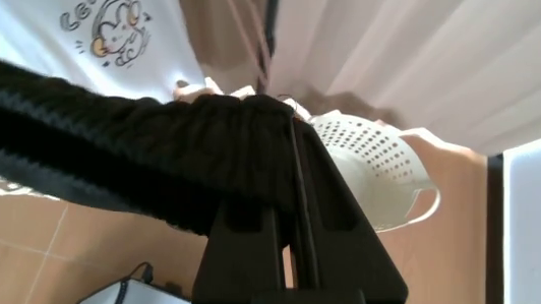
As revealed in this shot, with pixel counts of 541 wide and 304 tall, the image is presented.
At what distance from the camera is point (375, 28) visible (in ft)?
2.956

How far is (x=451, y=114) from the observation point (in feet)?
4.069

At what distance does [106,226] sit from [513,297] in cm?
151.6

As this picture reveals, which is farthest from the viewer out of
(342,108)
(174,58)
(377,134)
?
(342,108)

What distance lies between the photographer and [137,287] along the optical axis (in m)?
0.979

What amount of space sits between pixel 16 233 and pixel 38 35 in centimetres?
102.9

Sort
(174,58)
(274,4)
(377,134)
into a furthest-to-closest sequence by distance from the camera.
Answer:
(377,134) > (174,58) > (274,4)

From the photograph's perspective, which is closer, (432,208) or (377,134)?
(432,208)

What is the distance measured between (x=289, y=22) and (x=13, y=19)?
0.658 meters

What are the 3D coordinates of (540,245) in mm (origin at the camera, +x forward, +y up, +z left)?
(1155, -314, -905)

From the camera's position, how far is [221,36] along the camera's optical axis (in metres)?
1.062

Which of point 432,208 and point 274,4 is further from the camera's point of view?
point 432,208

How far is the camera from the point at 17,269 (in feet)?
3.908

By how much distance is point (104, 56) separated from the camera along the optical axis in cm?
72.0

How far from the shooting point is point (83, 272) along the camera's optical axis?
1.212m

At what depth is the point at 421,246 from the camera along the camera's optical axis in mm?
1364

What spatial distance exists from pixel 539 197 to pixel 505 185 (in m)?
0.171

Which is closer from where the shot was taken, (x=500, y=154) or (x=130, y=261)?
(x=130, y=261)

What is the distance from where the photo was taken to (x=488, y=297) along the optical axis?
1.320 metres

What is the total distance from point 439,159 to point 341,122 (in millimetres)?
615

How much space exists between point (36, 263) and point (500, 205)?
1834 mm

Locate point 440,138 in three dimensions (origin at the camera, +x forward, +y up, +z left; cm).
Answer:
(145.1, 5.7, -73.1)

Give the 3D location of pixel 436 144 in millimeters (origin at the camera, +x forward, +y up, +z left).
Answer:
(1513, 32, -743)
